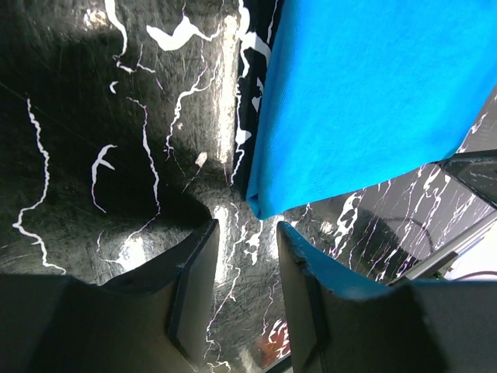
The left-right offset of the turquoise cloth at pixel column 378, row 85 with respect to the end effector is 6.4 cm to the right.
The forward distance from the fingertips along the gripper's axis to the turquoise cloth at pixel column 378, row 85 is 5.0 cm.
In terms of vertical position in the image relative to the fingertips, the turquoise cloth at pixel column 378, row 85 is further up.
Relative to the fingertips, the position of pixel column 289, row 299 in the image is lower.
